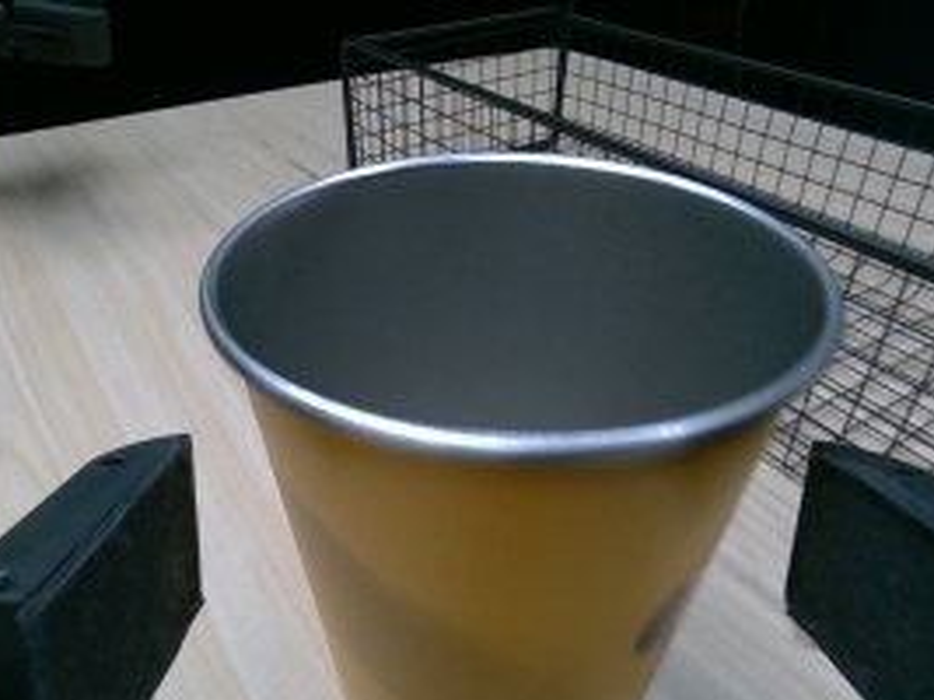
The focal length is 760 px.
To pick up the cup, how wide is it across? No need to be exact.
roughly 74mm
